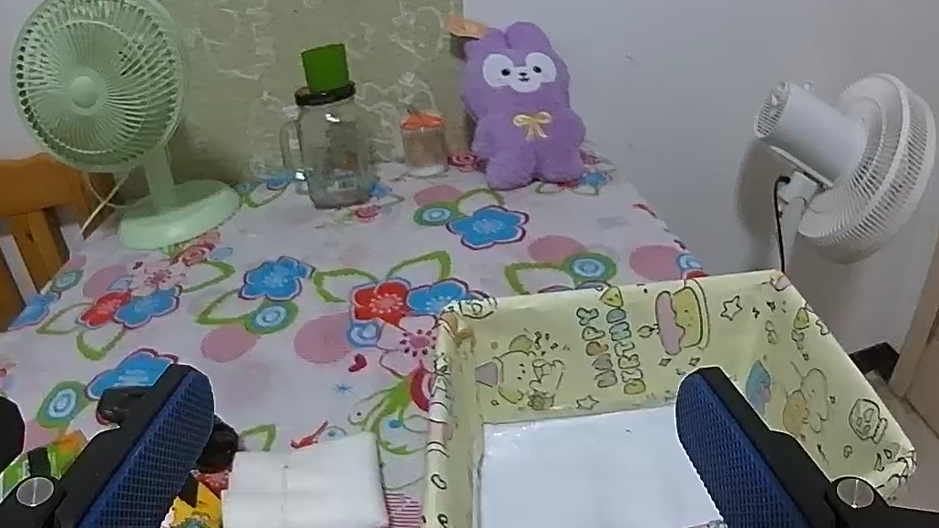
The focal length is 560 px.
Question: Suppose someone at the camera is told the purple plush bunny is leftward of the green desk fan. Were they told the truth?
a) no
b) yes
Answer: a

Question: With sorted(objs, key=lambda o: -o.x), would the green desk fan appear after or before a detection at the image's centre column?
a) before
b) after
Answer: b

